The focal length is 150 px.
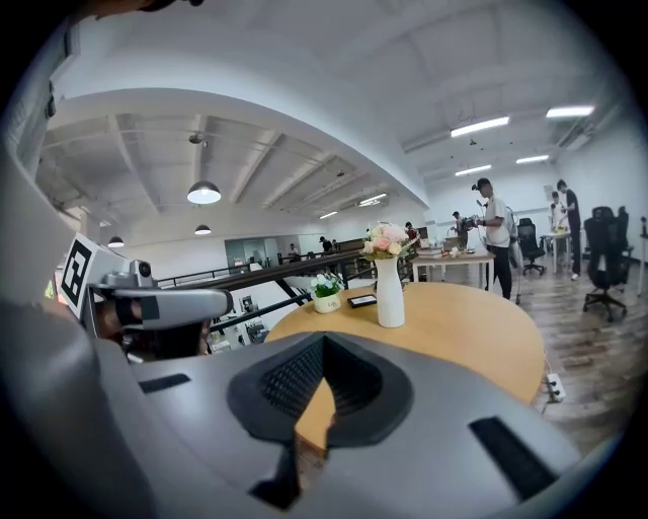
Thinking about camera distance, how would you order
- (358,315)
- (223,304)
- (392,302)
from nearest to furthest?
(223,304)
(392,302)
(358,315)

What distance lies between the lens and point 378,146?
1.952 m

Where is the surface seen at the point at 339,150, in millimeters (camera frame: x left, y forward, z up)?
(-169, 1415, 1139)

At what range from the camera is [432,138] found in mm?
2525

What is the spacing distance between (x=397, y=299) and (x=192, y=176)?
4.723 m

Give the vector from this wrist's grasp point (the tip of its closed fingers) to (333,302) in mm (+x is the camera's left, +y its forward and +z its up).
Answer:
(-51, 556, -145)

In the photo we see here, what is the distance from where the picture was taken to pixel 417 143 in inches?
110.67

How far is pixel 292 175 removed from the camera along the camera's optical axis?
13.897 feet

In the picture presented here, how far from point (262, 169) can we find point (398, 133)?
3470mm

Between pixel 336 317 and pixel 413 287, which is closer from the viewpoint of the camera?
pixel 336 317

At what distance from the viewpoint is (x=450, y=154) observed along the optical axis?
3.123 metres

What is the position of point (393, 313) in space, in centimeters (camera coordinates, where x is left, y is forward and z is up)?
(-21.6, 43.5, -17.3)

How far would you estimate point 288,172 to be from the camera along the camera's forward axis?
403.2cm

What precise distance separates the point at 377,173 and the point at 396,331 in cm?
227.5

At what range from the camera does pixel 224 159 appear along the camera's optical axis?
9.140ft

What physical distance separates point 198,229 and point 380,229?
501.0cm

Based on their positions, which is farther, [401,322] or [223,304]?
[401,322]

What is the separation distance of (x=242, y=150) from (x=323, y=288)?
144.68 inches

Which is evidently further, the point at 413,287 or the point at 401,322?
the point at 413,287

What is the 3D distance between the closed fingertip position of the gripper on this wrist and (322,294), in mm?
556

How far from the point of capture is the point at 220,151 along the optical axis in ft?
8.141

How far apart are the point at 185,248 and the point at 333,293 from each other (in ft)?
19.943

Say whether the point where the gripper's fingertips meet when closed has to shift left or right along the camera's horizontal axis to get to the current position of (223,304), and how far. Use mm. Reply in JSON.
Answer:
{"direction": "left", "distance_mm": 78}

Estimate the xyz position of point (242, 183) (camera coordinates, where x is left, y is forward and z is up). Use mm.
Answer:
(2352, 3857, 2147)

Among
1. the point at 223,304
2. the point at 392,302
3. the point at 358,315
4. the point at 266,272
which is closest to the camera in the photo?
the point at 223,304

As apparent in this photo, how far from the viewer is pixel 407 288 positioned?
0.783 m
